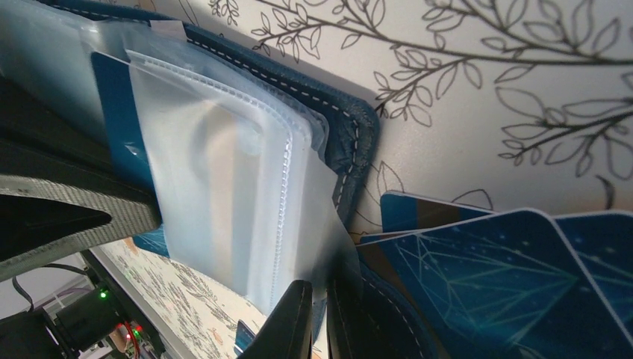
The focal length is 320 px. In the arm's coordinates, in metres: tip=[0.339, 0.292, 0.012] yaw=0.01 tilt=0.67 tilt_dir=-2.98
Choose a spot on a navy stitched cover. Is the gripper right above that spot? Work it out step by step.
Navy stitched cover: pixel (351, 127)
Going straight down, the gripper lands at: (324, 296)
Error right in the picture: about 0.008 m
Error up in the picture: about 0.054 m
Picture right, in the arm's axes = (cos(yaw), sin(yaw)) = (cos(0.01), sin(0.01)) = (1.000, 0.010)
Picture up, in the arm's axes = (-sin(yaw), cos(yaw)) = (-0.010, 1.000)
Move = error right * picture right + error up * picture up = 0.008 * (1.000, 0.010) + 0.054 * (-0.010, 1.000) = (0.007, 0.054) m
Target = tip + move = (0.339, 0.292) + (0.007, 0.054) = (0.346, 0.346) m
Distance to move = sqrt(0.007^2 + 0.054^2) = 0.054 m
Lined up (within 0.02 m)? 0.054 >= 0.02, so no
